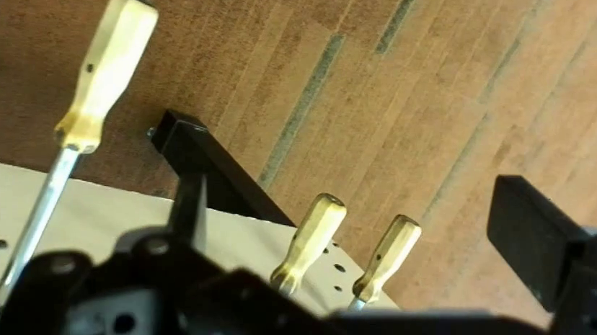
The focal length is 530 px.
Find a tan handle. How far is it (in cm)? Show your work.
Location: (94, 85)
Endpoints: (81, 65), (127, 85)
Size in the image = sqrt((127 - 81)**2 + (85 - 65)**2) = 50 px
Actual size ~ 3.6 cm
Distance = focal length * actual size / size in the image = 530 * 3.6 / 50 = 38.2 cm
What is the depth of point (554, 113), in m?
2.340
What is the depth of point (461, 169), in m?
2.221
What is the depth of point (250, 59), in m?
1.472
